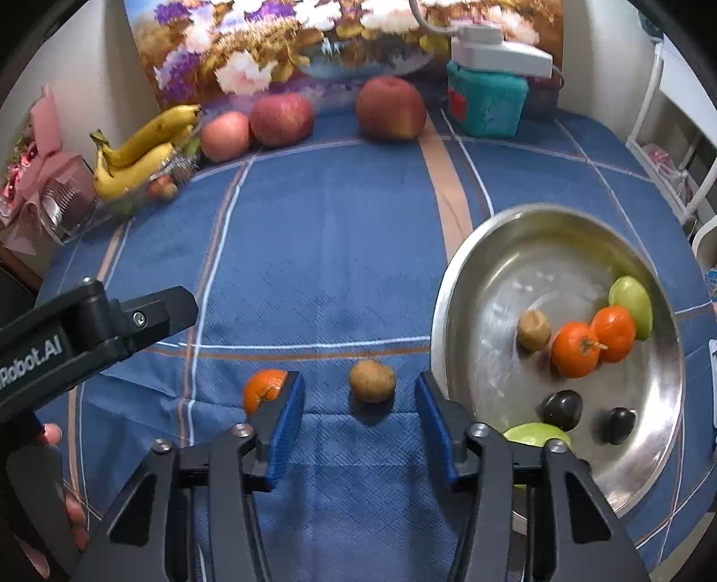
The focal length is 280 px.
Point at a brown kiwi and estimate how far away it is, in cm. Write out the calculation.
Location: (372, 381)
Edge pixels: (348, 381), (396, 381)
Size in pixels = 396 - 348 = 48 px
True size ~ 2.6 cm
Depth = focal length * true size / size in pixels = 280 * 2.6 / 48 = 15.2 cm
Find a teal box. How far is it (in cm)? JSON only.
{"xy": [486, 105], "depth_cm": 20.9}
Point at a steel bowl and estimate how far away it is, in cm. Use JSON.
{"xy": [453, 309], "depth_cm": 14.7}
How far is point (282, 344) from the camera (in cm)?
18.0
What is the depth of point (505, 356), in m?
0.16
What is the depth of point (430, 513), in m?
0.12
